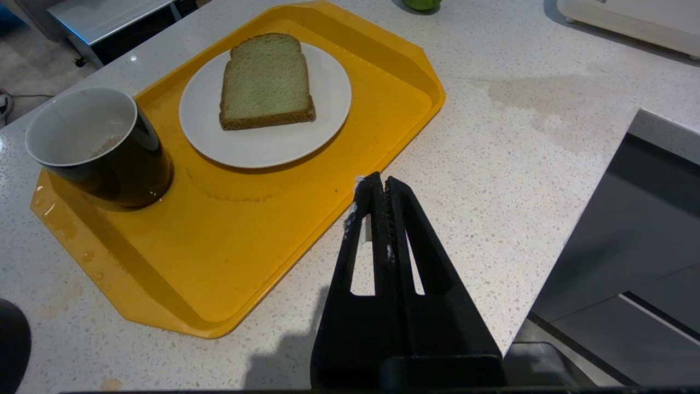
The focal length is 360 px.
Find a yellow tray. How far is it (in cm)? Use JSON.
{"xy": [229, 273], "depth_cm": 33.7}
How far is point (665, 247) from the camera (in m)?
0.577
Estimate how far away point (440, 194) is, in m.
0.380
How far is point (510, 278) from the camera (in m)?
0.335
